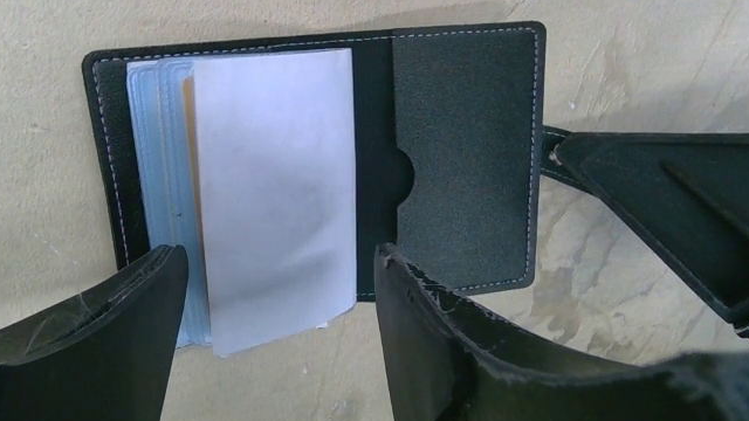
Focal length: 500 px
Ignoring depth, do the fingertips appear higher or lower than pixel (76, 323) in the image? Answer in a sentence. The fingertips are higher in the image.
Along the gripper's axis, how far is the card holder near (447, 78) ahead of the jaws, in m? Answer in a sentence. Only counting the approach direction, the card holder near (447, 78) is forward of the fingertip plane by 0.061 meters.
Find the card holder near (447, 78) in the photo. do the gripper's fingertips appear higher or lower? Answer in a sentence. The gripper's fingertips are lower in the photo.
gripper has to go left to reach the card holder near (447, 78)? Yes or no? no
